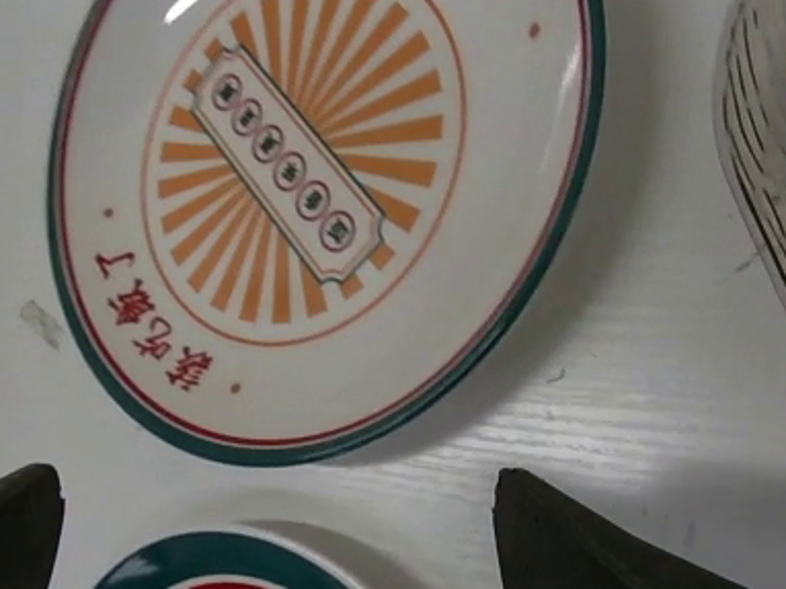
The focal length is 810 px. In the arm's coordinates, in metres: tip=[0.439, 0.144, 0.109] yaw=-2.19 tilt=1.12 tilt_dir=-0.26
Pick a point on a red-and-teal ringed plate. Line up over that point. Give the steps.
Red-and-teal ringed plate: pixel (325, 126)
Going straight down, the gripper lands at: (473, 486)
Error right in the picture ≈ -0.044 m
Error up in the picture ≈ 0.112 m
Picture right, in the arm's axes = (cos(yaw), sin(yaw)) = (cos(-2.19), sin(-2.19)) = (-0.580, -0.814)
Picture up, in the arm's axes = (-sin(yaw), cos(yaw)) = (0.814, -0.580)
Move = error right × picture right + error up × picture up = -0.044 × (-0.580, -0.814) + 0.112 × (0.814, -0.580) = (0.117, -0.029) m
Target = tip + move = (0.439, 0.144) + (0.117, -0.029) = (0.556, 0.115) m
Distance to move = √(0.117² + (-0.029)²) = 0.121 m
Lined up before the move (within 0.02 m)? 0.121 ≥ 0.02, so no
